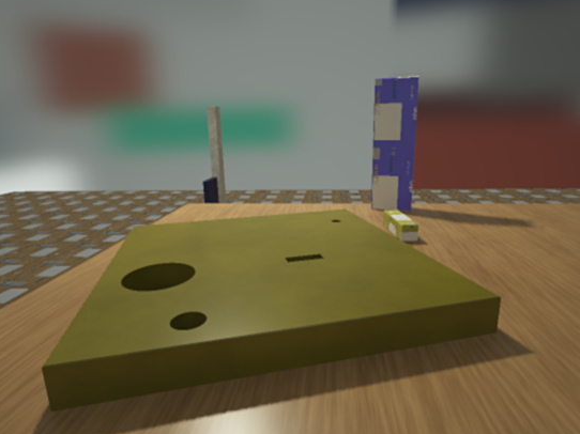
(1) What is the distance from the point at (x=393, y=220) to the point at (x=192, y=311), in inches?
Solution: 9.3 inches
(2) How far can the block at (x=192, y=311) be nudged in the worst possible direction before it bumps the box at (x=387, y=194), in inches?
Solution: 3.6 inches
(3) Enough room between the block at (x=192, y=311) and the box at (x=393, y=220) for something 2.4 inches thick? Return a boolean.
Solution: False
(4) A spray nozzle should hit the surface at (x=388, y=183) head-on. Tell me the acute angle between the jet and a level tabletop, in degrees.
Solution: 0 degrees
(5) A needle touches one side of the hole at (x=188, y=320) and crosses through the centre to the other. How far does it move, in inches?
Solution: 0.7 inches
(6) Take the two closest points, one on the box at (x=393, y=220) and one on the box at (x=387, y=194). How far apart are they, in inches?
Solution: 2.6 inches
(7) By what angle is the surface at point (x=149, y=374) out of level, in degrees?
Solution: 90 degrees
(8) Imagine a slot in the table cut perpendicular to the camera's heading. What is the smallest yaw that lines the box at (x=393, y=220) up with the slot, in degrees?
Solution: 88 degrees
